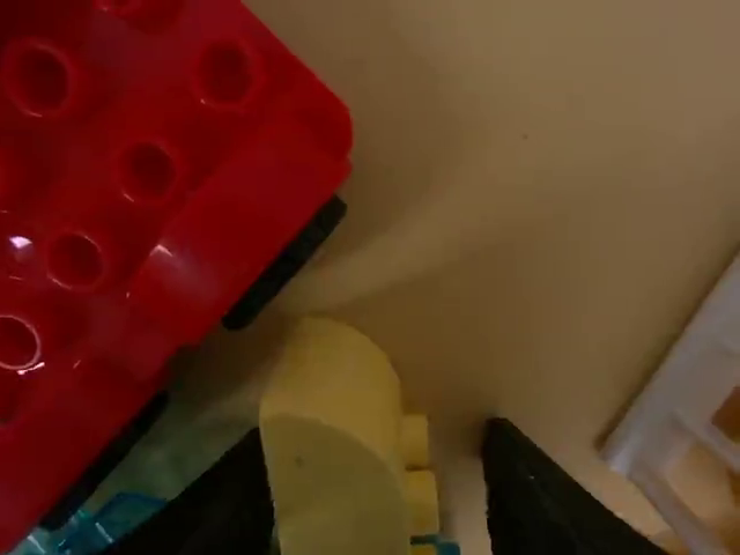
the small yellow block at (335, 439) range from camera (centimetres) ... 6.4
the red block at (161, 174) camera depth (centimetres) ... 6.0
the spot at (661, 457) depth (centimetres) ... 8.8
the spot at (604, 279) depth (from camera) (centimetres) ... 8.7
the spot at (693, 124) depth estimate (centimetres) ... 7.8
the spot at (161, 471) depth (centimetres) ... 9.9
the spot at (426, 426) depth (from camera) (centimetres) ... 8.4
